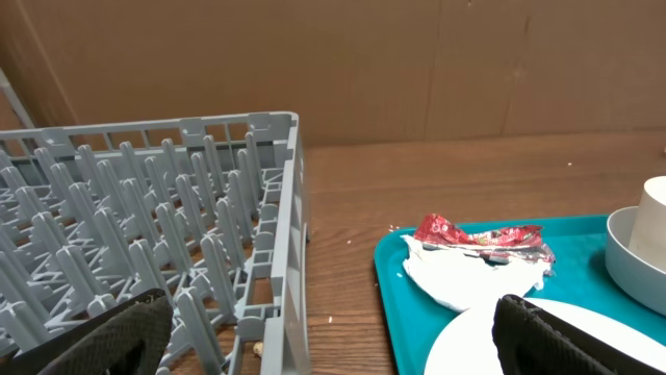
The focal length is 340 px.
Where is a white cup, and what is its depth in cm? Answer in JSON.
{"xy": [648, 233], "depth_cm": 27.3}
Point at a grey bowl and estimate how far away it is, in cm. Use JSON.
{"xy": [639, 277], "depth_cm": 27.2}
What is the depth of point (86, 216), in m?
0.324
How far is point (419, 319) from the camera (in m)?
0.287
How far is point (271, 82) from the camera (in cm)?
56.6
